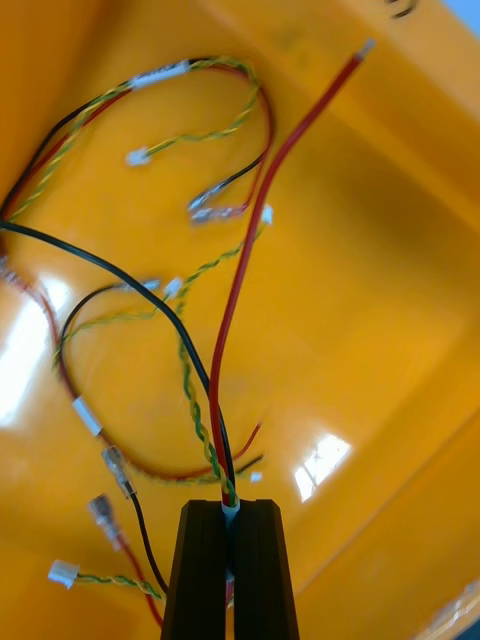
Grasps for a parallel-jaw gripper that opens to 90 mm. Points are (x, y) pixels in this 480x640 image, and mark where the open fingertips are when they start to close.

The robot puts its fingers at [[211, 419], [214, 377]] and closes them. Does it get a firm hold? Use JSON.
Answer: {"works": true}

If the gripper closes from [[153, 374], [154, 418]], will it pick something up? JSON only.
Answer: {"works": false, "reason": "misses"}

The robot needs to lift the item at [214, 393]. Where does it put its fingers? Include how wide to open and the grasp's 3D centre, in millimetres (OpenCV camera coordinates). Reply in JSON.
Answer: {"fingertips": [[196, 384], [230, 410]], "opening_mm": 24, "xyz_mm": [-9, 41, 208]}

